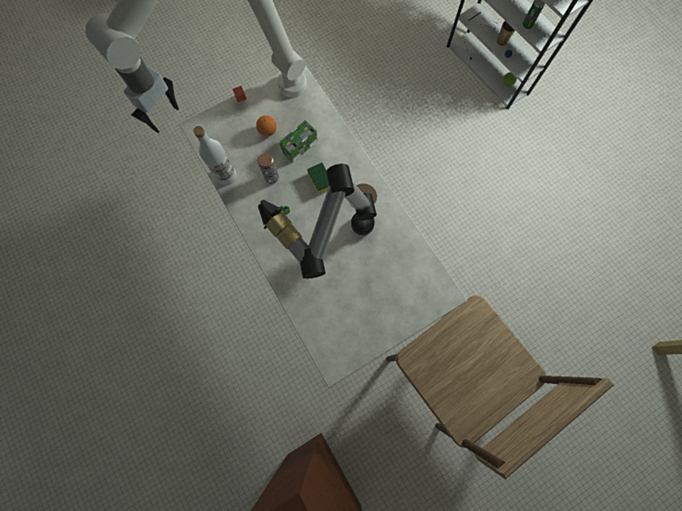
Input: For this image, determine the depth of the spot at (183,68).
Output: 249 cm
Input: How far back from the lens is the sponge located at (319,177)?
Output: 146 cm
Input: how far the sponge located at (319,177) from the bottle located at (215,157)
Output: 36 cm
Input: Based on this photo, what's the distance between the box located at (298,140) and the can located at (268,168)?
Output: 17 cm
Input: Camera distance of the can located at (268,168)?
Output: 138 cm
Input: How much further from the lens than the spot at (365,185) is the spot at (556,123)?
Output: 87 cm
Input: How much extra depth does the spot at (479,455) have over the spot at (336,187)?
Output: 26 cm
Input: Depth estimate for the bottle located at (215,157), please.
Output: 132 cm
